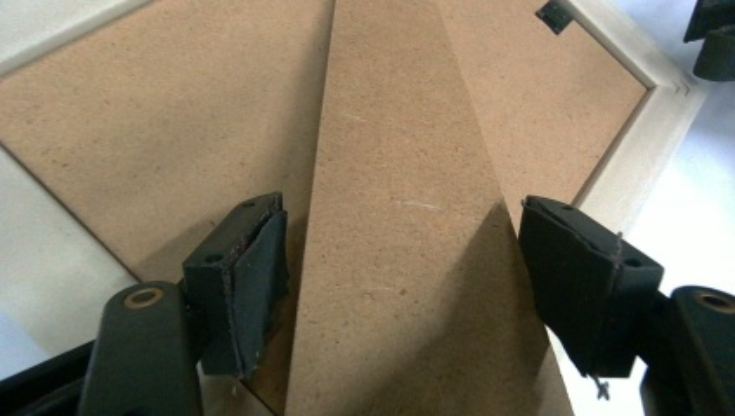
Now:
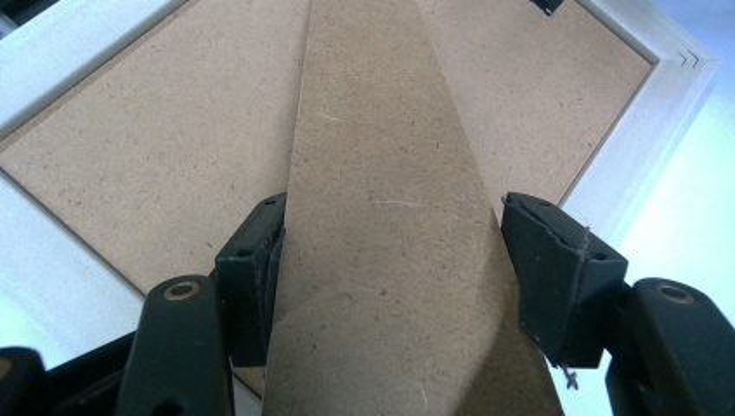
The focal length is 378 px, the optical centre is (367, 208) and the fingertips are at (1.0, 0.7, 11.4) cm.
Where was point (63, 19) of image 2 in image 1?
out of view
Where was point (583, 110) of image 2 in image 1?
[590, 123]
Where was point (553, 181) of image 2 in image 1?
[565, 187]
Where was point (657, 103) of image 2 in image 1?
[657, 124]
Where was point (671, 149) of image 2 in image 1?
[671, 166]
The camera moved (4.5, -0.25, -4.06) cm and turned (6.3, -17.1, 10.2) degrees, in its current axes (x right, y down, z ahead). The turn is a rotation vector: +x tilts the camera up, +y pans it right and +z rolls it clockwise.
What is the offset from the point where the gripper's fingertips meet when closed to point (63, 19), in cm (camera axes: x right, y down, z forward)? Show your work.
Match in image 1: out of view, so can't triangulate
Depth ≈ 17.1 cm
Right of the camera ≈ -13.9 cm
Down from the camera ≈ -8.6 cm
Offset = (right, down, depth) − fingertips = (-13.9, -8.6, 17.1) − (1.0, 0.7, 11.4) = (-14.9, -9.3, 5.7) cm
Between the fingers? no
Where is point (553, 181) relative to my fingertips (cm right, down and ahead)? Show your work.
Match in image 1: (565, 187)
Lens distortion: small
With the camera's turn undone = (565, 187) rotated by (-6.3, 17.1, -10.2) degrees = (734, 174)
Shift in x = 734 − 553 = 181 px
Pixels from centre = 734 − 367 = 367 px
Depth = (focal length × move right − pixels from centre × move ahead) / shift = (378 × 4.5 − 367 × (-4.06)) / 181 = (1701 − (-1490.02)) / 181 = 3191.02 / 181 = 17.6 cm
Right of the camera = (x − centre x) × depth / focal length = (553 − 367) × 17.6 / 378 = 8.7 cm
Down from the camera = (y − centre y) × depth / focal length = (181 − 208) × 17.6 / 378 = -1.3 cm
Offset = (right, down, depth) − fingertips = (8.7, -1.3, 17.6) − (1.0, 0.7, 11.4) = (7.7, -2.0, 6.2) cm
Between the fingers? no
